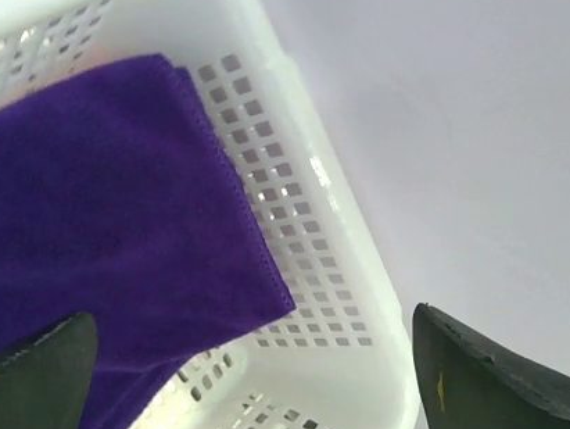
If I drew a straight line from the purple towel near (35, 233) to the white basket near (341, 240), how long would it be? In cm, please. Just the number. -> 13.4
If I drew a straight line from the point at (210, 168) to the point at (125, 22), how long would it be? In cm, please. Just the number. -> 6.9
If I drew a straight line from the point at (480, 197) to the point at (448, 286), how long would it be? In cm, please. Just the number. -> 5.6
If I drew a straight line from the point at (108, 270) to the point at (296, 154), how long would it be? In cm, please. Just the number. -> 9.8
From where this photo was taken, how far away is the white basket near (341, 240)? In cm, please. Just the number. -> 25.3
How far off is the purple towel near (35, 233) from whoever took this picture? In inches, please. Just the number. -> 8.9
